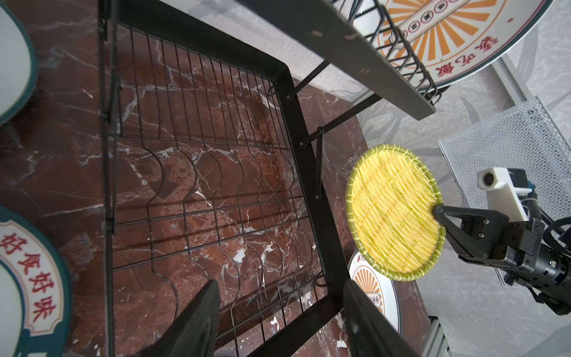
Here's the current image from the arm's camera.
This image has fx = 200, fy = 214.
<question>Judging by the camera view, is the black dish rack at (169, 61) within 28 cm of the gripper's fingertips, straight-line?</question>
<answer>no</answer>
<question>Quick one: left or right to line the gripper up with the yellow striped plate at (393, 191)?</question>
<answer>right</answer>
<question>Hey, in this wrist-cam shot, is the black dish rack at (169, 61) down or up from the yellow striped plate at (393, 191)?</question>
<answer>up</answer>
